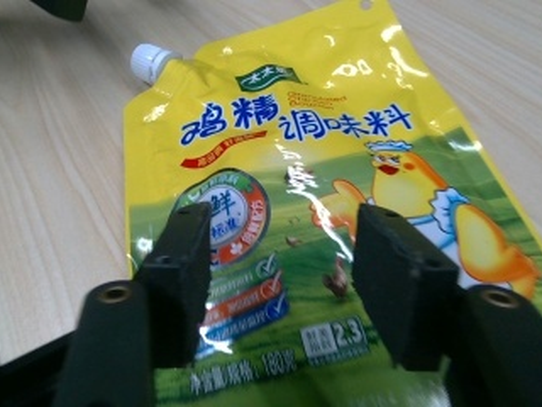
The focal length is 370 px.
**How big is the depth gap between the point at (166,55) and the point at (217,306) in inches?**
Close to 2.8in.

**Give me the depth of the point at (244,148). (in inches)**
Looks like 6.0in.

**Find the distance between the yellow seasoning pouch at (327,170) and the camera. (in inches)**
Somewhere near 5.6in.

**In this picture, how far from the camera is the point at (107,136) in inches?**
7.4in, roughly.

